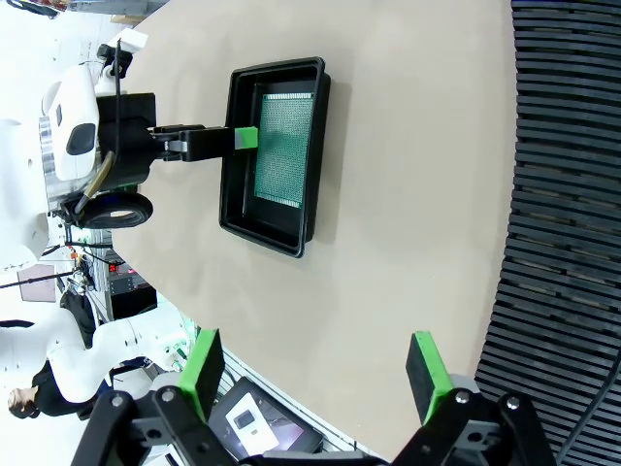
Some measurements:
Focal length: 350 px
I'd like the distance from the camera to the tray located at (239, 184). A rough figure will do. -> 41 cm
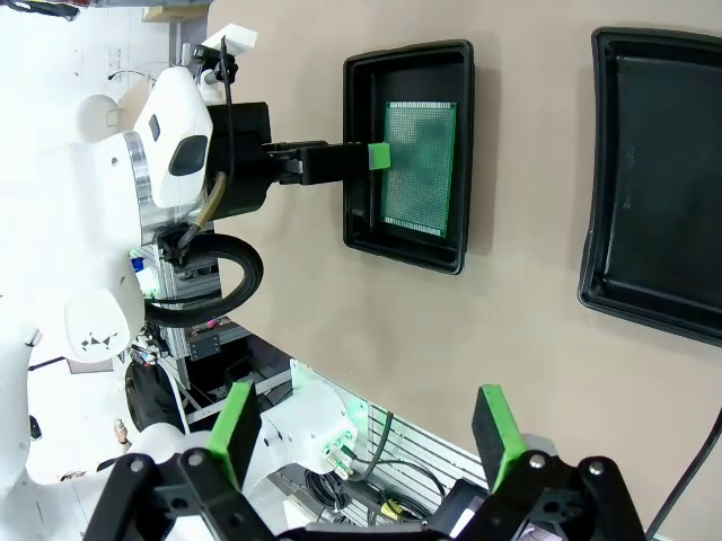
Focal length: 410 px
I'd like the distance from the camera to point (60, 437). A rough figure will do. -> 222 cm
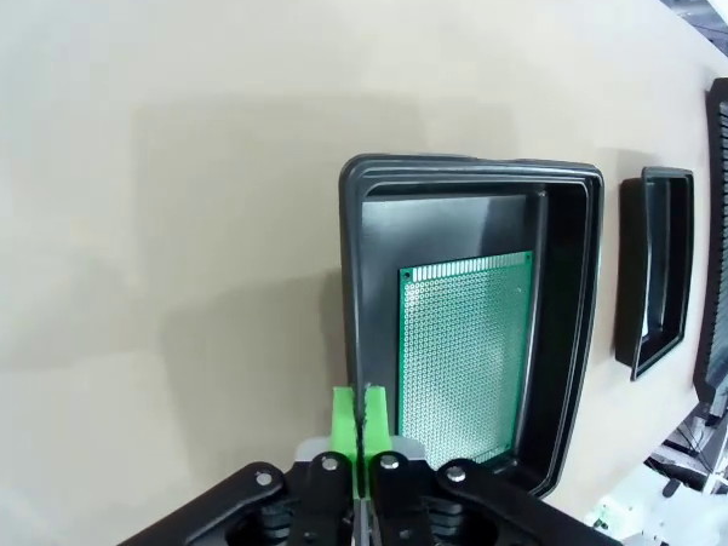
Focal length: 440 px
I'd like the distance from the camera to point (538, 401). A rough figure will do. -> 21 cm
